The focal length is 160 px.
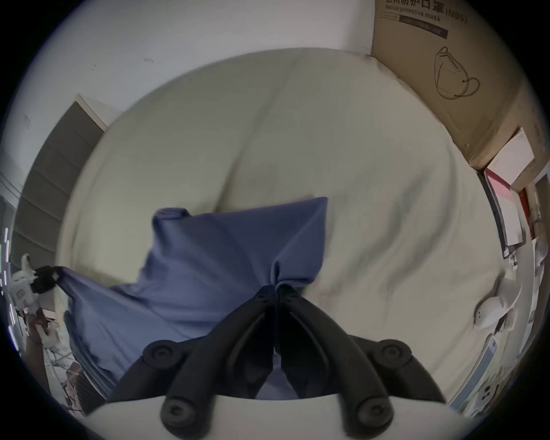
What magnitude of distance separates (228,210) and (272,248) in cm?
5.8

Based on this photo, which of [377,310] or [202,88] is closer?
[377,310]

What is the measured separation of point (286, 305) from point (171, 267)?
123mm

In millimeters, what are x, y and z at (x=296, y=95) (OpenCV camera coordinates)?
(35, -207, 216)

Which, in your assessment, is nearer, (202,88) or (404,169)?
(404,169)

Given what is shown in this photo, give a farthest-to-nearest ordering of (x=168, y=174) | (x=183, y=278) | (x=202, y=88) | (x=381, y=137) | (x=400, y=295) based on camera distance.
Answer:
(x=202, y=88), (x=168, y=174), (x=381, y=137), (x=183, y=278), (x=400, y=295)

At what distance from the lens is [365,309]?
0.344 ft

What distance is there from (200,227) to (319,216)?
108 millimetres

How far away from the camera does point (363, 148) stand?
158 mm

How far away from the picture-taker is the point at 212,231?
5.53 inches

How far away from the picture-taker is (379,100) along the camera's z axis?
0.639 ft

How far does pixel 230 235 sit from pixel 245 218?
0.064 feet

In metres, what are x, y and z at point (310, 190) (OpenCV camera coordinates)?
(0.034, -0.028, 0.148)

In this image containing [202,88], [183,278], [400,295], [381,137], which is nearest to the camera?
[400,295]

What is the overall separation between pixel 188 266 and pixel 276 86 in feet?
1.06

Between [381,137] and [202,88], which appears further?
[202,88]

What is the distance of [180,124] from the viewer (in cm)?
24.7

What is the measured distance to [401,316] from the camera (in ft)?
0.31

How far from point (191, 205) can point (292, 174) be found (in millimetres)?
114

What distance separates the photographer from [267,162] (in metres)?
0.17

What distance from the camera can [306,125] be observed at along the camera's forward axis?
0.596ft

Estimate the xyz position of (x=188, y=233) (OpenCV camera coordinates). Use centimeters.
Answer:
(-8.1, 1.3, 13.9)

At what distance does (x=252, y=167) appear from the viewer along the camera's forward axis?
16.9cm
